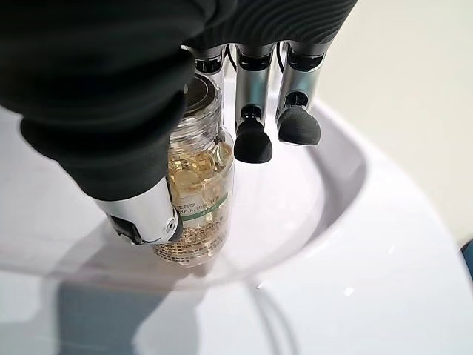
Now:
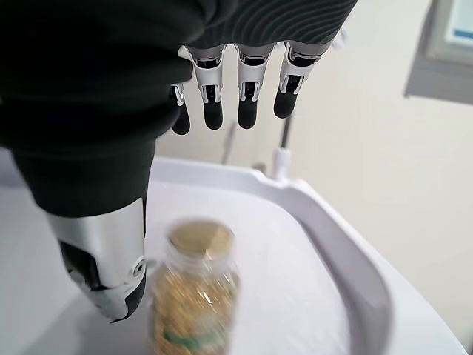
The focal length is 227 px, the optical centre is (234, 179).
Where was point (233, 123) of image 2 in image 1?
hidden
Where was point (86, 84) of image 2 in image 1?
on the gripper
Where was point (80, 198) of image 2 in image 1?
on the gripper
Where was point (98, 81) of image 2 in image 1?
on the gripper
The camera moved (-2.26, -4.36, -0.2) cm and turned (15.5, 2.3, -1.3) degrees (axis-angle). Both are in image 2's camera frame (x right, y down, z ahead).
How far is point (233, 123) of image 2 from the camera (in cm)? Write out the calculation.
In image 1: hidden, so can't triangulate
Depth by eye ≈ 63.3 cm
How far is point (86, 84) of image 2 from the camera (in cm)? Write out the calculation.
In image 1: it moves with the camera, so can't triangulate
Depth by eye ≈ 4.0 cm
